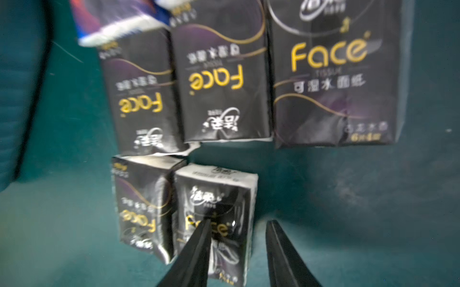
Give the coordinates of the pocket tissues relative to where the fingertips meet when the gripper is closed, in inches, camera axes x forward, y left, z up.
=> (-0.7, 0.3, 3.1)
